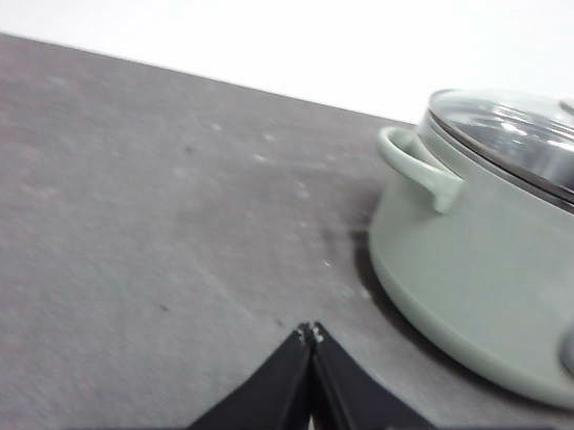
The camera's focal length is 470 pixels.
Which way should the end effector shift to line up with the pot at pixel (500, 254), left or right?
right
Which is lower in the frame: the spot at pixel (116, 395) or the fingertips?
the spot at pixel (116, 395)
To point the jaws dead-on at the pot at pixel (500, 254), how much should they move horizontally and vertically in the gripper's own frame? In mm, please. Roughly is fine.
right 109; down 29
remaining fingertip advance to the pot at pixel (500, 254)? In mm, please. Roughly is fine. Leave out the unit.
136
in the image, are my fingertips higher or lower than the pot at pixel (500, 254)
lower
